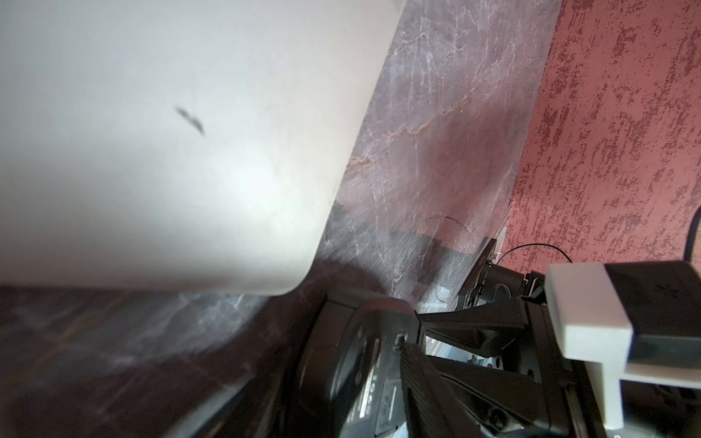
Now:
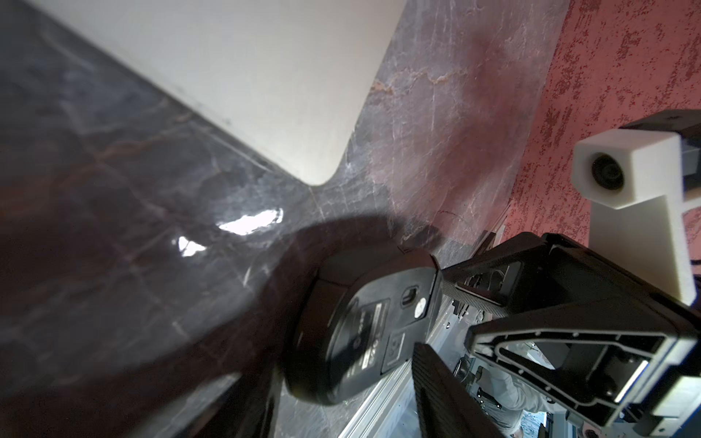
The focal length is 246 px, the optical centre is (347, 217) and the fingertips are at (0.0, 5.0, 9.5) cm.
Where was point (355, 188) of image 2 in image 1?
[336, 259]
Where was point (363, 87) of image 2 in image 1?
[331, 187]
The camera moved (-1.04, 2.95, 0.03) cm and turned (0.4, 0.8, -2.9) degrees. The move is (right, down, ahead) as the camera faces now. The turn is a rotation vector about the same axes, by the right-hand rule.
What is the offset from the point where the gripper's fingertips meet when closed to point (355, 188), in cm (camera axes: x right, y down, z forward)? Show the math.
In image 1: (336, 259)
Lens distortion: small
With the camera's turn undone = (336, 259) rotated by (-0.4, -0.8, 2.9) degrees = (330, 260)
Parallax in y = 260 − 188 = 72 px
Pixels from centre = 260 − 217 = 43 px
Depth = (focal length × move down − pixels from centre × move ahead) ÷ parallax = (246 × 2.95 − 43 × 0.03) ÷ 72 = (725.7 − 1.29) ÷ 72 = 724.41 ÷ 72 = 10.1 cm
Right of the camera = (x − centre x) × depth ÷ focal length = (355 − 347) × 10.1 ÷ 246 = 0.3 cm
Down from the camera = (y − centre y) × depth ÷ focal length = (188 − 217) × 10.1 ÷ 246 = -1.2 cm
From the fingertips = (right, down, depth) − fingertips = (0.3, -1.2, 10.1) − (0.0, 5.0, 9.5) = (0.3, -6.2, 0.6) cm
Between the fingers? no
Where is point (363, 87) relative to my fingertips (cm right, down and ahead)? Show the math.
In image 1: (331, 187)
Lens distortion: small
With the camera's turn undone = (331, 187) rotated by (-0.4, -0.8, 2.9) degrees = (329, 188)
Parallax in y = 188 − 87 = 101 px
Pixels from centre = 188 − 217 = -29 px
Depth = (focal length × move down − pixels from centre × move ahead) ÷ parallax = (246 × 2.95 − (-29) × 0.03) ÷ 101 = (725.7 − (-0.87)) ÷ 101 = 726.57 ÷ 101 = 7.2 cm
Right of the camera ≈ 0.4 cm
Down from the camera ≈ -3.6 cm
From the fingertips = (right, down, depth) − fingertips = (0.4, -3.6, 7.2) − (0.0, 5.0, 9.5) = (0.4, -8.6, -2.3) cm
Between the fingers? no
